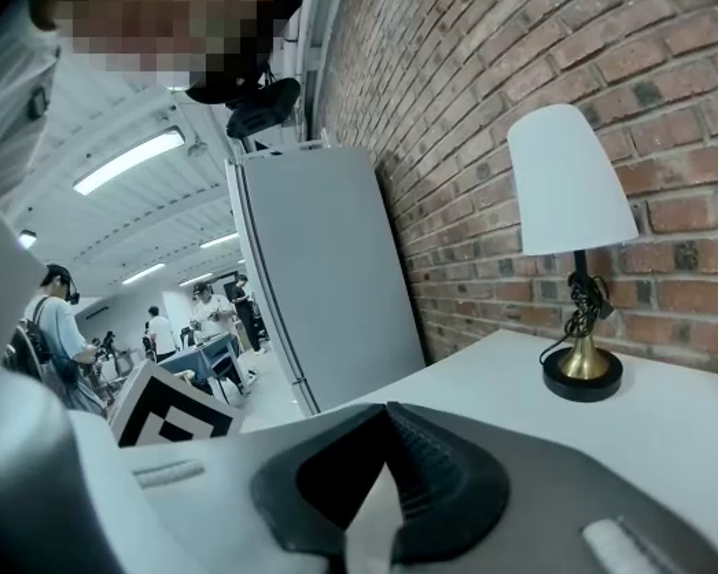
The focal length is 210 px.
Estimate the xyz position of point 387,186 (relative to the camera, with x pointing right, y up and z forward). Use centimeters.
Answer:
(11.9, 44.3, 86.0)

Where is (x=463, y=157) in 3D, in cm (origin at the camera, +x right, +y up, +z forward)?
(25.6, 33.6, 44.5)

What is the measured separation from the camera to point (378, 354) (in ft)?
2.599

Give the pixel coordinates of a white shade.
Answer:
[571,181]

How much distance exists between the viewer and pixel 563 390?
0.192 metres

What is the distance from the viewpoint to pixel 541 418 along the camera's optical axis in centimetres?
18.5

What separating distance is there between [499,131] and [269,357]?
3914 millimetres

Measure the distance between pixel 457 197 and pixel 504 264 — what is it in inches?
8.87

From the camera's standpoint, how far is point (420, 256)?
78.2cm

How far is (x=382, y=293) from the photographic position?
798mm

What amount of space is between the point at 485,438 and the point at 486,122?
56.2 centimetres

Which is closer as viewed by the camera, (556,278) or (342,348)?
(556,278)

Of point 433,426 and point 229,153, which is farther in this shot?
point 229,153

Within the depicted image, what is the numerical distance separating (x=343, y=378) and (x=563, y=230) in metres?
0.779

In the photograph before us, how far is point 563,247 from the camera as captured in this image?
6.35 inches

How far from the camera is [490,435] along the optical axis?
0.186ft

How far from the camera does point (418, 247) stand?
0.782 m

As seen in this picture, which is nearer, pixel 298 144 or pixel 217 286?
pixel 298 144
